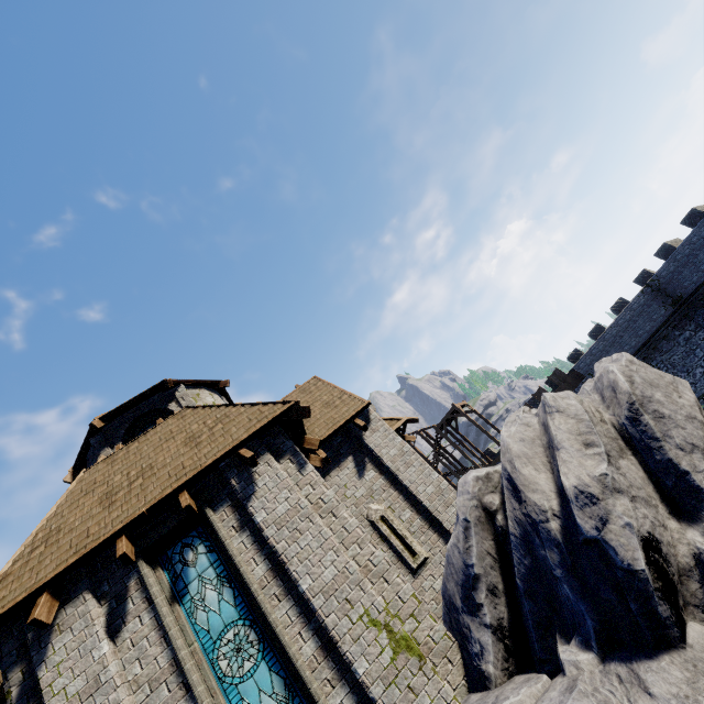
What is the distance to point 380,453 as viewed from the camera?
35.6ft

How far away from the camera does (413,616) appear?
618 centimetres

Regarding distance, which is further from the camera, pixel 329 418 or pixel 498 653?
pixel 329 418

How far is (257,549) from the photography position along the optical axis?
22.5 feet

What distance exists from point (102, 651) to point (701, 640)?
8595 mm

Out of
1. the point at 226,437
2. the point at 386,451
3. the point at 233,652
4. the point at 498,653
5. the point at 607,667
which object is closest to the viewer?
the point at 607,667

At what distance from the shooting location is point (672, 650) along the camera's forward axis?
4.19 meters

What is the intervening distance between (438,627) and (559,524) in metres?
2.83

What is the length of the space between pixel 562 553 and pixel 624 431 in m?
2.18

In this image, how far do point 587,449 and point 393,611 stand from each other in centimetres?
431

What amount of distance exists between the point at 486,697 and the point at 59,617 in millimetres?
7047

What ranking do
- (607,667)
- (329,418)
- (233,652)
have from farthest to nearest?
(329,418) → (233,652) → (607,667)

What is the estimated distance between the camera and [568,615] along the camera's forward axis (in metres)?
5.06

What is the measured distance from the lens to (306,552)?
6617mm

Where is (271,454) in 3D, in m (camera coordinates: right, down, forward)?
(-1.83, 2.33, 7.97)

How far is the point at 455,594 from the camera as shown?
617 cm

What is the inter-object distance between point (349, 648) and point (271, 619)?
4.62ft

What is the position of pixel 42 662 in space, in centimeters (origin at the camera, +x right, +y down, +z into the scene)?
(-502, 503, 570)

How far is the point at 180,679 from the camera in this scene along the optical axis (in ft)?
18.8

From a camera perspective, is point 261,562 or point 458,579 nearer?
point 458,579

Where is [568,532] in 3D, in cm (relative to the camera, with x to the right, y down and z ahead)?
(321, 268, 522)

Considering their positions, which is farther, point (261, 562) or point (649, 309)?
point (649, 309)

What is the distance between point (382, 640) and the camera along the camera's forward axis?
230 inches
